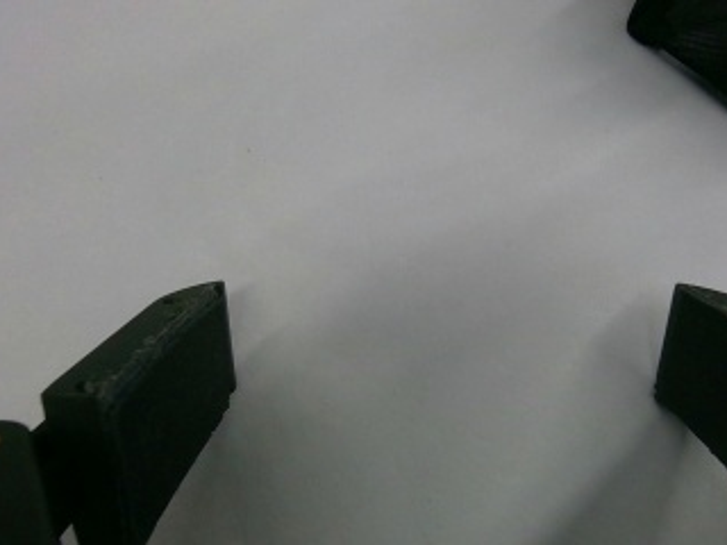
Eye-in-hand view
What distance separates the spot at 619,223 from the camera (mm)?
112
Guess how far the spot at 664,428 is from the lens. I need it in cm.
9.0
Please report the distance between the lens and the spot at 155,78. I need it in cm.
14.6
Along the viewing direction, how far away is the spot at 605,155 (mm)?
122
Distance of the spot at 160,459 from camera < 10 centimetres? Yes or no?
Yes.
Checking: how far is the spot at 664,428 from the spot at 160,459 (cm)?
8.8
